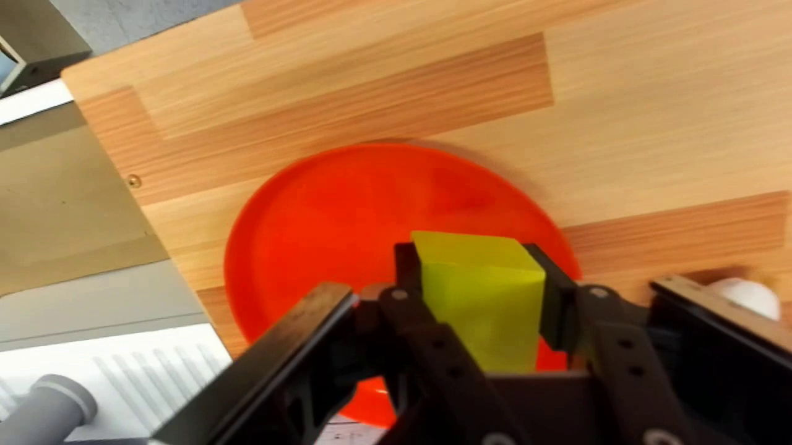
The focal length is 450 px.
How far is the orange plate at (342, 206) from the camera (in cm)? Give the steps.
Real size ≈ 15.7 cm
Edge pixels: (225, 259), (529, 199)
Size in the image = √((529 − 225)² + (259 − 199)²) = 310 px
Distance from the camera = focal length × real size / size in the image = 450 × 15.7 / 310 = 22.8 cm
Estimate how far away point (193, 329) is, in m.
0.298
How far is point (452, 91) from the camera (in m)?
0.194
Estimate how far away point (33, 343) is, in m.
0.341
